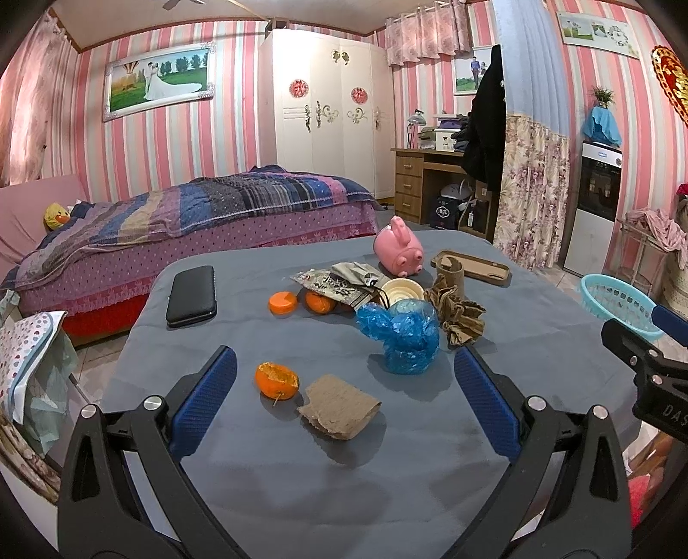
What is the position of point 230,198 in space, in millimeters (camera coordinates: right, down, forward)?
(-532, -356, 1136)

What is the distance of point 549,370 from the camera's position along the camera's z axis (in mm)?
225

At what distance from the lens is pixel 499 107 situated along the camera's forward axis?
1294mm

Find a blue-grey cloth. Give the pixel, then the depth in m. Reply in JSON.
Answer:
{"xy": [344, 473], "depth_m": 0.162}

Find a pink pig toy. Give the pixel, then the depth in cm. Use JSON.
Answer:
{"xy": [398, 254], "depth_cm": 41.7}

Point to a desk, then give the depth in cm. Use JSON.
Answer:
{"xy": [424, 181], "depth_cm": 232.4}

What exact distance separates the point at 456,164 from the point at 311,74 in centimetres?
175.4

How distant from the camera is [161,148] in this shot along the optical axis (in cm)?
214.5

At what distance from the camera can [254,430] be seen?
19.5 centimetres

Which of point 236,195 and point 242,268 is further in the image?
point 236,195

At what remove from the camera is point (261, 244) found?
3.949ft

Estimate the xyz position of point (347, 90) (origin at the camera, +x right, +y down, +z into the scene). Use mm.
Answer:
(42, -2060, 2477)

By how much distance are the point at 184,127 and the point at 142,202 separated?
4.355 feet

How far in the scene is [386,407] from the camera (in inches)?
8.60

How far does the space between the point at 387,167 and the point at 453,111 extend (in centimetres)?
112.8

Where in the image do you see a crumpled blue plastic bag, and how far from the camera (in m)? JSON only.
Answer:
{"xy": [406, 333], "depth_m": 0.243}

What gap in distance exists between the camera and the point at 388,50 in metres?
2.447

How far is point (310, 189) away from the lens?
51.06 inches

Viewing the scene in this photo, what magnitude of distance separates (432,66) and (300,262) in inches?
122.47

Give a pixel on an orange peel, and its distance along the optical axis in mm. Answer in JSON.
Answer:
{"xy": [277, 381], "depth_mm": 222}

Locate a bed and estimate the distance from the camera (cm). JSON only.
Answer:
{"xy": [194, 232], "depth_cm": 100.9}

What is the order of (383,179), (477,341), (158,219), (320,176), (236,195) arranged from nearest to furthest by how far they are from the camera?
(477,341) → (158,219) → (236,195) → (320,176) → (383,179)

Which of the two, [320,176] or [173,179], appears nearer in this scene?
[320,176]
